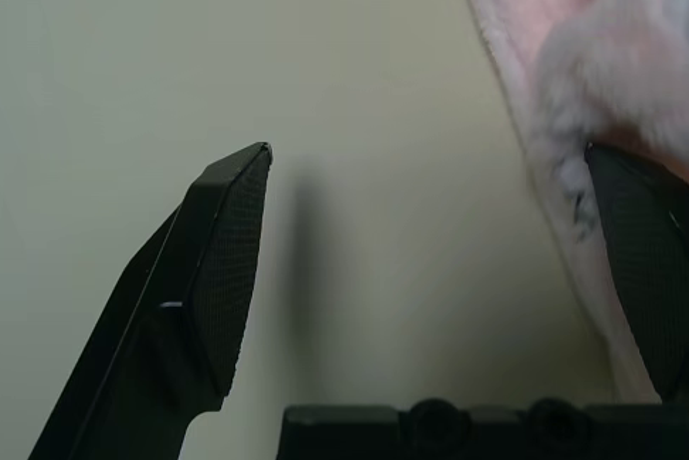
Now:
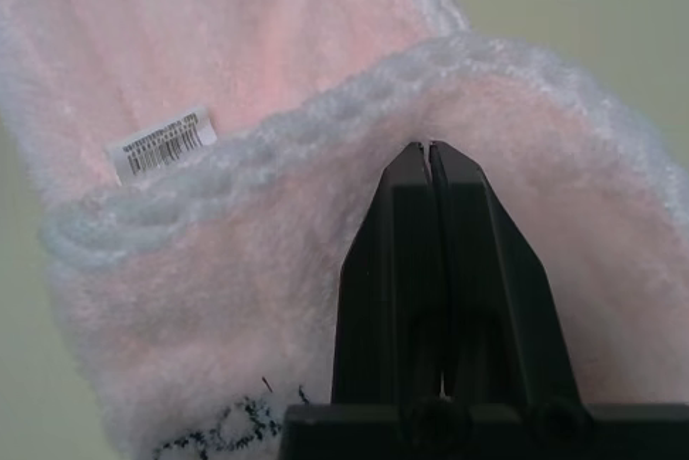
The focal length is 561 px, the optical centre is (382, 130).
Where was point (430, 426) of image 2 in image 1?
on the gripper
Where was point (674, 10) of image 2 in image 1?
out of view
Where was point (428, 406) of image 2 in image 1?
on the gripper
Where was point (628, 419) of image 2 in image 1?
on the gripper
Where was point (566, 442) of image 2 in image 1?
on the gripper
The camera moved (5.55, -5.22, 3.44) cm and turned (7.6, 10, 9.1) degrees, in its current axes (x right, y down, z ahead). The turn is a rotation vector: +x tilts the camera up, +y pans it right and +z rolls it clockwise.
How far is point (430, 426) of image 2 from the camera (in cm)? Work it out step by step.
In image 1: it moves with the camera, so can't triangulate
Depth by eye ≈ 6.3 cm
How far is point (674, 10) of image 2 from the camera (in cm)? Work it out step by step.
In image 1: out of view, so can't triangulate
Depth by eye ≈ 17.3 cm
